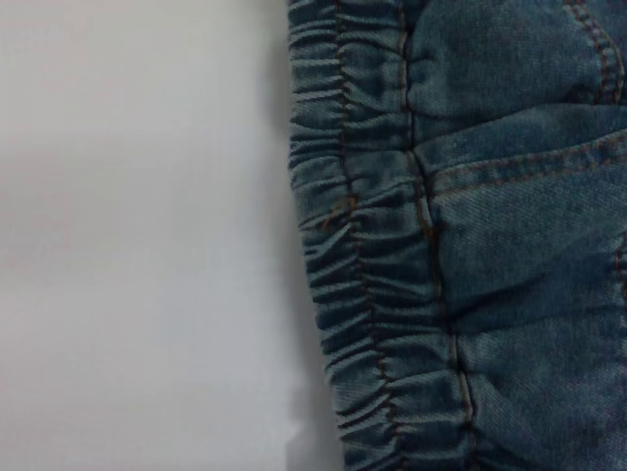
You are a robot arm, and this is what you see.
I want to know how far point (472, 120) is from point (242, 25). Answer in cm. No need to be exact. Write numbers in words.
ten centimetres

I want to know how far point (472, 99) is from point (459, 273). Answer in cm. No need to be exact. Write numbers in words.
seven centimetres

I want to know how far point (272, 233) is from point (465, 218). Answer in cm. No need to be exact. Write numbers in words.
seven centimetres

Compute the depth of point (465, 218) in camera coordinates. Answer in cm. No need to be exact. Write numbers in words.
twenty centimetres

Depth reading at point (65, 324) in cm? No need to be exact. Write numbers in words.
twenty-two centimetres

